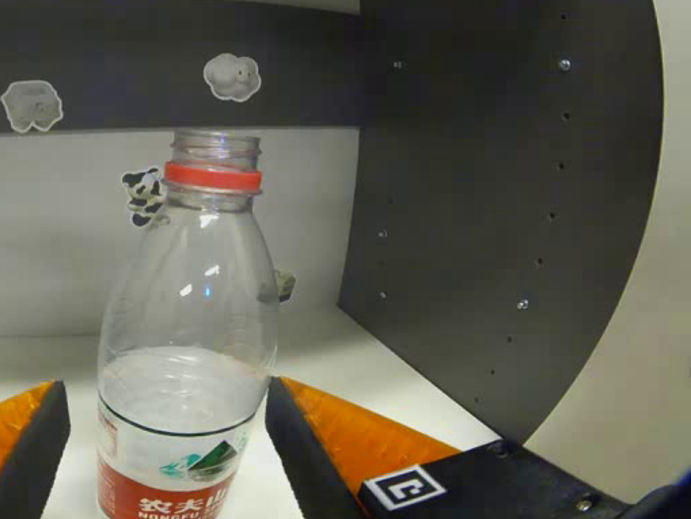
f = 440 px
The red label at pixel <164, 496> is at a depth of 0.136m.
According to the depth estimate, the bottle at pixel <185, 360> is 0.124m from the camera.
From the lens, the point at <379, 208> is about 0.387m away.
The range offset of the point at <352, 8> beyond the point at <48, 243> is 0.056m.
